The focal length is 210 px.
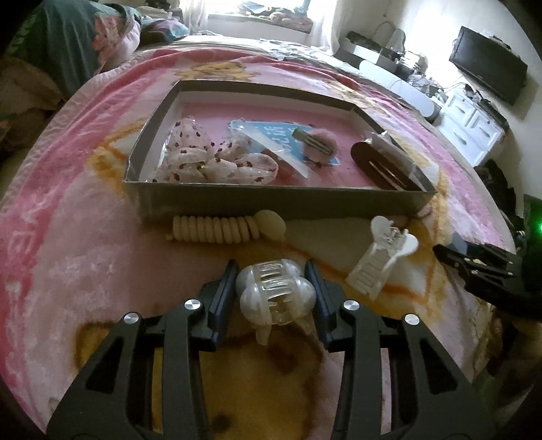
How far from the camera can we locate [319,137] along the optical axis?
0.198m

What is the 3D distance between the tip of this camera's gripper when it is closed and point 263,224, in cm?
3.0

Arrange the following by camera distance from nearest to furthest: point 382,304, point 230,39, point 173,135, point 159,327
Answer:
point 159,327 → point 382,304 → point 173,135 → point 230,39

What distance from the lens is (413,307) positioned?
128 mm

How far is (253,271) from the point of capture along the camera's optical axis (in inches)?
3.83

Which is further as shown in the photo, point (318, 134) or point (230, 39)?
point (230, 39)

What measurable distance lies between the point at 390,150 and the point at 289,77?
1.256 ft

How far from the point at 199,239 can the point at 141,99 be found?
0.297m

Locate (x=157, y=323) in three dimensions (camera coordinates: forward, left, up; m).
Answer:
(0.068, 0.046, -0.044)

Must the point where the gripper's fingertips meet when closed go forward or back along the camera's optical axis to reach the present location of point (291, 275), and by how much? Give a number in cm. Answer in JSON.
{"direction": "back", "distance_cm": 3.6}

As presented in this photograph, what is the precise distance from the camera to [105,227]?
122 millimetres

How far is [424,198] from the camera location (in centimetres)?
18.6

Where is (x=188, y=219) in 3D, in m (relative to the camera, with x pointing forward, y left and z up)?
(0.129, 0.053, -0.002)

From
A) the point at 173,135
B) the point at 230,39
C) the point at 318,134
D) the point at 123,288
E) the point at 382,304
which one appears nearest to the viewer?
the point at 123,288

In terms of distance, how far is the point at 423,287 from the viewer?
144 mm

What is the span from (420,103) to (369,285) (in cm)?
191.8

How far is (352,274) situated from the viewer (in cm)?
13.2

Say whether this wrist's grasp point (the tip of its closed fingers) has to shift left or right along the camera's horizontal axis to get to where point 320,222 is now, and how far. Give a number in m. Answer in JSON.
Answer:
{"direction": "right", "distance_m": 0.041}

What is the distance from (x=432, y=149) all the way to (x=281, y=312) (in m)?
0.580

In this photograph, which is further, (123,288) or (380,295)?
(380,295)

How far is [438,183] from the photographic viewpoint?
0.298 metres

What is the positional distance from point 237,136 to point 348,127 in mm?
233

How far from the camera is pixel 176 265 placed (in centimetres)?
12.0

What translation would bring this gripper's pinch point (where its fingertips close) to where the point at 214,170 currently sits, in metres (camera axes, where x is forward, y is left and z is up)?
(0.003, 0.037, 0.065)

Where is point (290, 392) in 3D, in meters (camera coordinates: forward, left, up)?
(0.082, -0.010, -0.095)

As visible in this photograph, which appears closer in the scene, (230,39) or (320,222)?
(320,222)

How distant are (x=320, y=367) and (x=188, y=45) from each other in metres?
1.184
